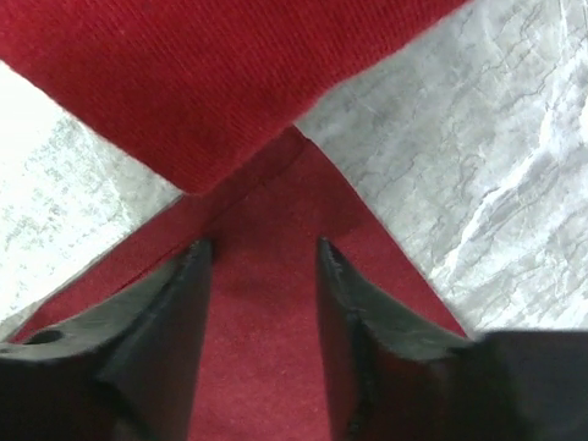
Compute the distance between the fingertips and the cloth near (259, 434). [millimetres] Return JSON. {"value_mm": 90}
